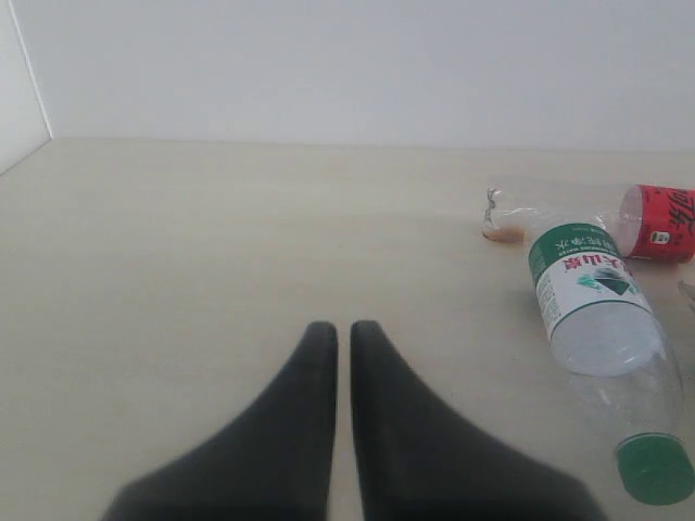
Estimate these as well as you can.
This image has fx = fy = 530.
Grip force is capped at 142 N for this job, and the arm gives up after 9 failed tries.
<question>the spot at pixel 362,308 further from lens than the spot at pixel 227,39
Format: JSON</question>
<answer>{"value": false}</answer>
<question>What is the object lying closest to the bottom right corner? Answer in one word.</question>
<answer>Bottle</answer>
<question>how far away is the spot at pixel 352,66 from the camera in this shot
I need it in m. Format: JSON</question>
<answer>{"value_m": 0.625}</answer>
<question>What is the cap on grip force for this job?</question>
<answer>The grip force is capped at 142 N.</answer>
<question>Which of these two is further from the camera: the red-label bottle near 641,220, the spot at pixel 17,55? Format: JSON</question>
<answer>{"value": "spot at pixel 17,55"}</answer>
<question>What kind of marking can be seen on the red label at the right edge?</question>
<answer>White lettering</answer>
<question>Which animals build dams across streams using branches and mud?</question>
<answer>Beavers</answer>
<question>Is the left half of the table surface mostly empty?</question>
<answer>Yes, mostly empty</answer>
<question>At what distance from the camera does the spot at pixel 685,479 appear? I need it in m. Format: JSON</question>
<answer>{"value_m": 0.249}</answer>
